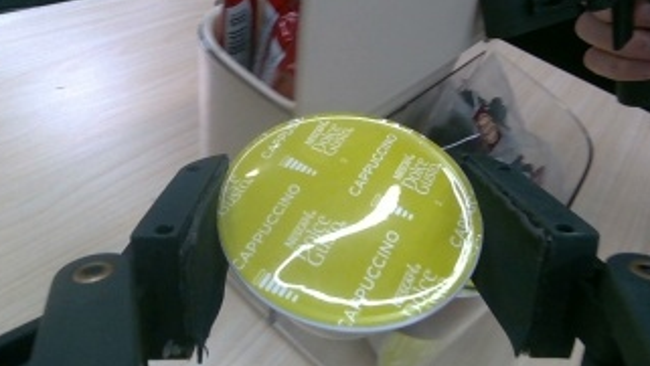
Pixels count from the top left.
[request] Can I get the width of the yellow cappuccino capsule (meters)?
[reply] 0.048
